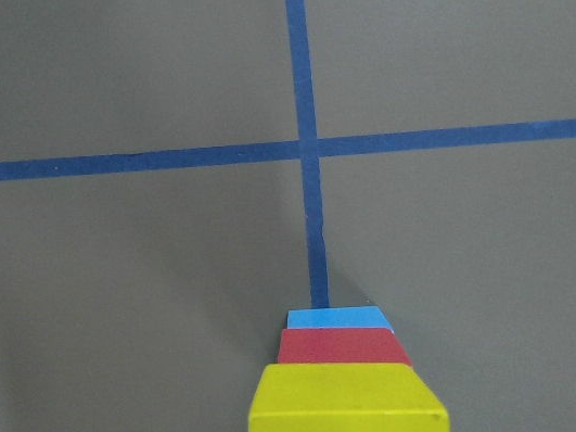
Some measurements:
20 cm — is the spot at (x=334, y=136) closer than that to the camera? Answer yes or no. no
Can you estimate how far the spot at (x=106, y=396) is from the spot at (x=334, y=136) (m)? roughly 0.193 m
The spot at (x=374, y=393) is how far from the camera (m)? I'd estimate 0.152 m.
